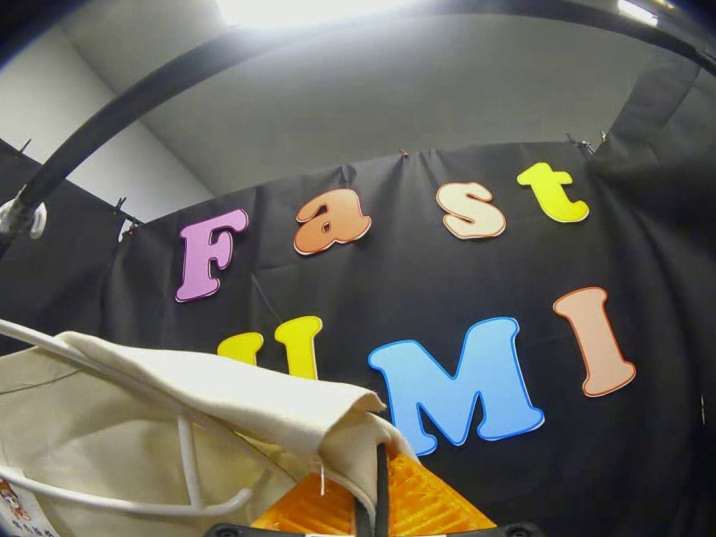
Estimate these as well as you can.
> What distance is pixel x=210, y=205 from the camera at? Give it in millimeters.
about 1077 mm
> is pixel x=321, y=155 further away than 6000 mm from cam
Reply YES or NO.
NO
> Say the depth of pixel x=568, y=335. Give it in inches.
about 23.4 in
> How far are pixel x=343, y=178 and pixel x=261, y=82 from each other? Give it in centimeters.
about 152.9 cm
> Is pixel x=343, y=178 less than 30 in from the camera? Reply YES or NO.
NO
